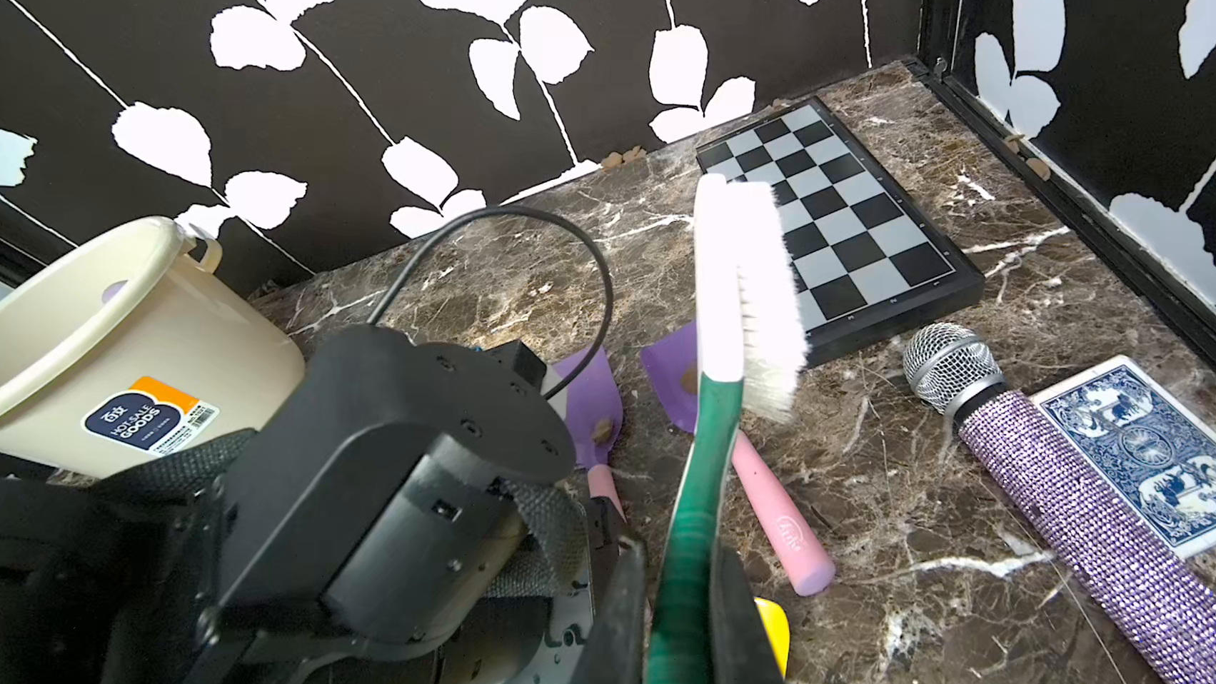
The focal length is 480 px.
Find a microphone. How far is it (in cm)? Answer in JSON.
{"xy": [1196, 644], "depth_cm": 19.7}
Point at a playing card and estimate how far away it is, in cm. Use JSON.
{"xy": [1177, 471], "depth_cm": 24.8}
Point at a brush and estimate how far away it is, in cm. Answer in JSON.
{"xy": [753, 346], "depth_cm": 12.4}
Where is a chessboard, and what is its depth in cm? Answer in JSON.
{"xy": [882, 275], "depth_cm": 36.2}
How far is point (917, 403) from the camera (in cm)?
32.7
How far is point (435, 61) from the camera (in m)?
0.546
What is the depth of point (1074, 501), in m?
0.234
